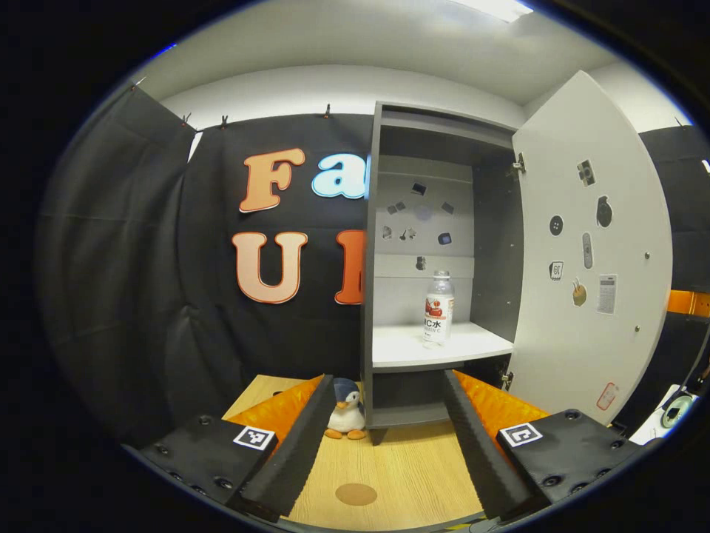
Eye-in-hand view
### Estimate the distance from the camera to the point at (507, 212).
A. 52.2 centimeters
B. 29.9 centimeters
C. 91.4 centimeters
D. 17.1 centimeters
A

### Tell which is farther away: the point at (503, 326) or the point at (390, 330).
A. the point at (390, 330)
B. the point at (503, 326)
A

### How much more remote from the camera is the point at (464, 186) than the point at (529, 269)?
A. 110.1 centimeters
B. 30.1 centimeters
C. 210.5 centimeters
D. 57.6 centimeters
B

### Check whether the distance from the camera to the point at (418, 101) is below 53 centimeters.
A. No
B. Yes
A

